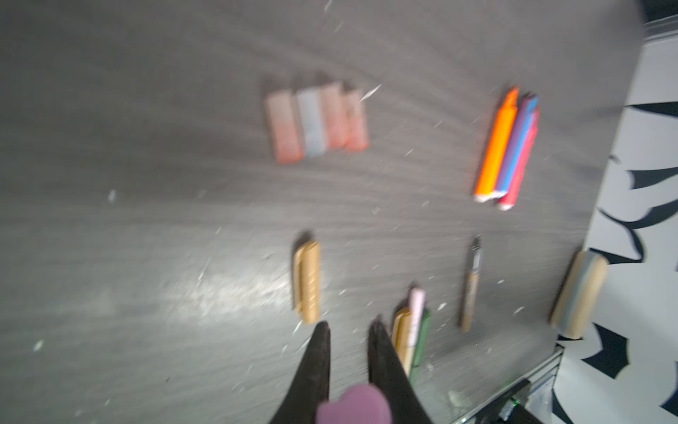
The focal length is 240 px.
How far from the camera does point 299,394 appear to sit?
5.7cm

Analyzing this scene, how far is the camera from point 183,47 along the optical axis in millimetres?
118

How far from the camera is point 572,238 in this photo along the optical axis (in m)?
0.497

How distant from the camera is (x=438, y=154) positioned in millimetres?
231

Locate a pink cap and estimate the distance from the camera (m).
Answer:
(352, 404), 0.058 m

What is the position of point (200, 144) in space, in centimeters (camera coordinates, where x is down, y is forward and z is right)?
(-3.0, 12.9, -8.0)

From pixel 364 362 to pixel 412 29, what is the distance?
0.277 metres

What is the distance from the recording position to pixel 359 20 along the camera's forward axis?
16.3cm

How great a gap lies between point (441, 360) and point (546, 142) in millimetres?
326

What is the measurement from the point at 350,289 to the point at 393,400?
0.150 meters

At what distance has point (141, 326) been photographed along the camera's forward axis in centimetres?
13.1

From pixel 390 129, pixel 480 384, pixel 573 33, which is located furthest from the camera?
pixel 480 384

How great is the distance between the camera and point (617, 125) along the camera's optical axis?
0.522 meters

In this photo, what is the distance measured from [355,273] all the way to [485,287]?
0.763 ft

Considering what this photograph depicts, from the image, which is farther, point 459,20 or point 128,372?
point 459,20

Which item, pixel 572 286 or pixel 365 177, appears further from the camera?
pixel 572 286

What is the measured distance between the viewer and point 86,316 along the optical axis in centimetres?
11.8

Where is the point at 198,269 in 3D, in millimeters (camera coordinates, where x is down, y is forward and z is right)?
(37, 140, -89)
